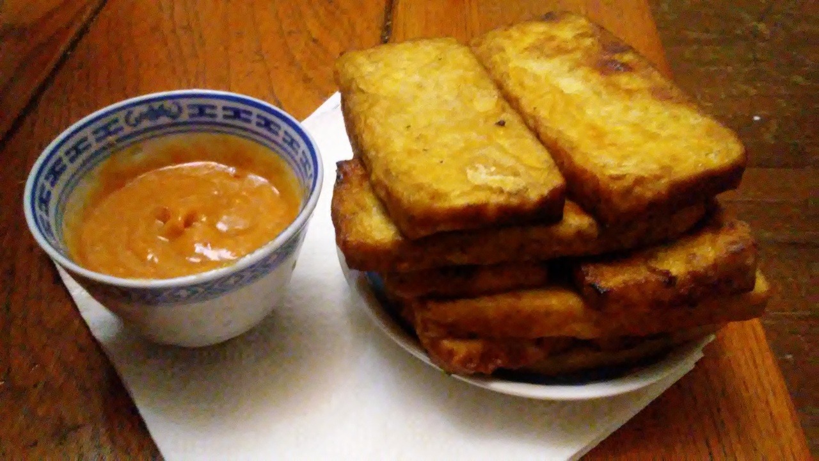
i need the depth for the stack of fried tofu
Answer in cm. Answer: 30.7 cm.
Depth estimate for the blue and white bowl at (187, 294), please. Answer in cm. Answer: 30.0 cm.
How far into the scene is the fried tofu slice at (478, 244), counting from the camera? Answer in cm. Answer: 31.2 cm.
How far into the scene is the white paper napkin, counting from the camera? Answer in cm. Answer: 33.6 cm.
How far is the white ceramic plate from where the picture was taken? Answer in cm. Answer: 31.5 cm.
